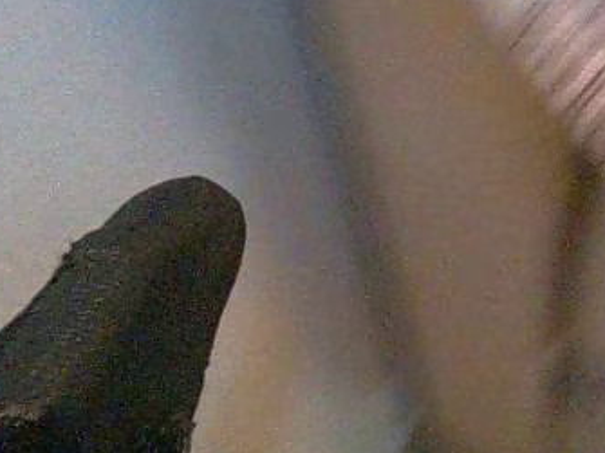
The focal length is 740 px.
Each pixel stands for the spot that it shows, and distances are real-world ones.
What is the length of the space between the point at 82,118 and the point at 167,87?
45 mm

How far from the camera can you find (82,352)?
0.069 metres

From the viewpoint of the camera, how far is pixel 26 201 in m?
0.292

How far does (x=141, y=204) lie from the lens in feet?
0.305

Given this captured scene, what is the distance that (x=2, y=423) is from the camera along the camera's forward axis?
0.207 ft

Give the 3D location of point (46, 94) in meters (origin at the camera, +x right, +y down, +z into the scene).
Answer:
(-0.093, -0.049, 0.284)

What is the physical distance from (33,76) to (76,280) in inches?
8.72

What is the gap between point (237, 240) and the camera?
0.344ft

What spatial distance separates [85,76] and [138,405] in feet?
0.796

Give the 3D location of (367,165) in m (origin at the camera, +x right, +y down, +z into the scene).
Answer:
(0.042, -0.039, 0.466)

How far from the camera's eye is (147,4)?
1.007ft

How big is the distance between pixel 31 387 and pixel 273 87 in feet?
1.108

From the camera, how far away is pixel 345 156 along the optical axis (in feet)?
1.543

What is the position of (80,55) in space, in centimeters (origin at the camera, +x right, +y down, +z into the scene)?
(-8.3, -6.5, 29.0)

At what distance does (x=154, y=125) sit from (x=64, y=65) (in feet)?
0.183

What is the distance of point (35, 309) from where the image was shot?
0.074m

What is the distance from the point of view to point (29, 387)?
2.59 inches
